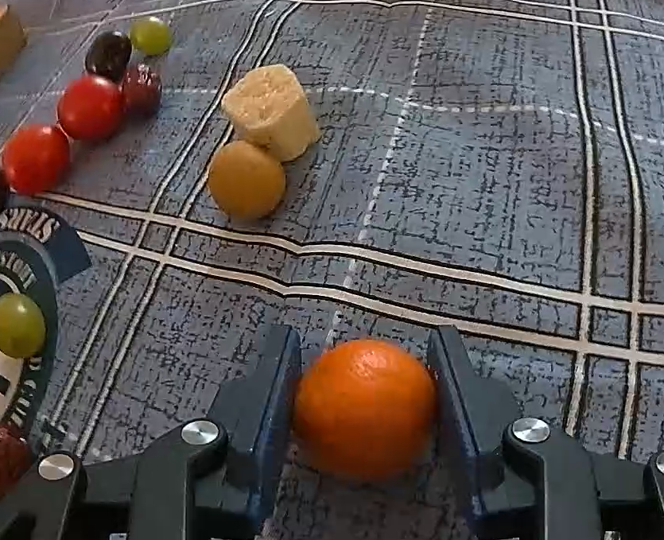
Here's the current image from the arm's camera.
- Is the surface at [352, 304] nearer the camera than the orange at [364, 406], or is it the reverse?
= orange at [364, 406]
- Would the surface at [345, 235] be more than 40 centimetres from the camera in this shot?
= no
